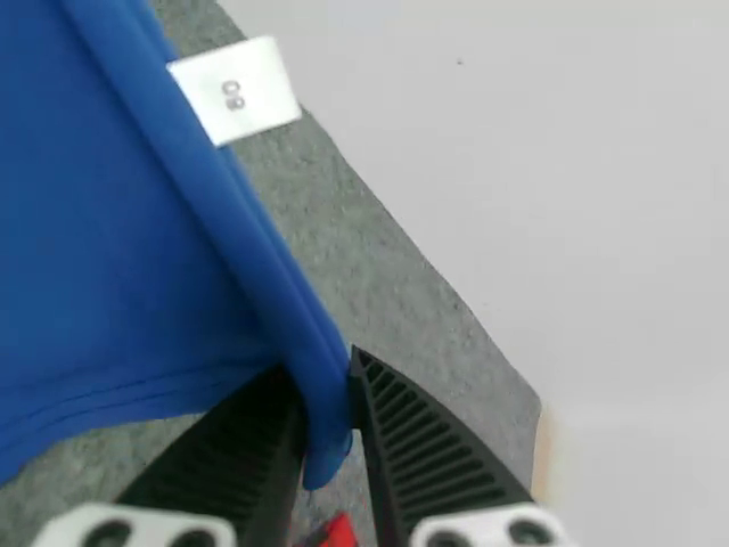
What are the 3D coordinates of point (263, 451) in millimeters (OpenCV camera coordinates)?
(-20, 32, 93)

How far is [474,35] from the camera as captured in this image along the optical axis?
0.354 m

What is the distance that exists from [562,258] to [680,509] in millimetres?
259

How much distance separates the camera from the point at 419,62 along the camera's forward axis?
377 millimetres

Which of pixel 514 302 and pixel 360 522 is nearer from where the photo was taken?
pixel 360 522

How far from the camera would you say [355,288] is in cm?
40.8

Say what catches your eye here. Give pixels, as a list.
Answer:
- little white tag [234, 92]
- blue shirt [101, 229]

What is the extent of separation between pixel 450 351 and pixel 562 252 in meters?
0.135

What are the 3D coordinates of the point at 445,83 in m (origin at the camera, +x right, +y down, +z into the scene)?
(0.052, -0.141, 0.382)

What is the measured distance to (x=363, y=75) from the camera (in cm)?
39.4

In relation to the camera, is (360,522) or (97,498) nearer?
(97,498)

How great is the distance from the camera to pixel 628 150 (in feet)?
1.220

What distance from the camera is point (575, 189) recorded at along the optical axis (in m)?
0.407

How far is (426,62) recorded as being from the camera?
37.5 centimetres

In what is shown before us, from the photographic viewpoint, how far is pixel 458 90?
0.383m

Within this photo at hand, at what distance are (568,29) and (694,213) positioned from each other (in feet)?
0.555

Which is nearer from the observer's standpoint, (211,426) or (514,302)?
(211,426)

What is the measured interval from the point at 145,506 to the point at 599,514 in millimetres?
547
